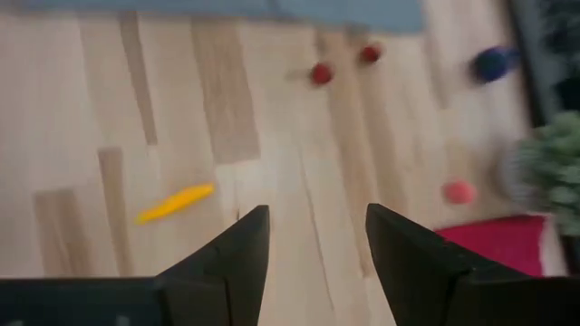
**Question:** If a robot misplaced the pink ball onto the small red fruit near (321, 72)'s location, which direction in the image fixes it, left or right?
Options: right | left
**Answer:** right

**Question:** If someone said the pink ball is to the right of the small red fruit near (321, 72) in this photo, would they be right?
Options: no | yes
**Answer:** yes

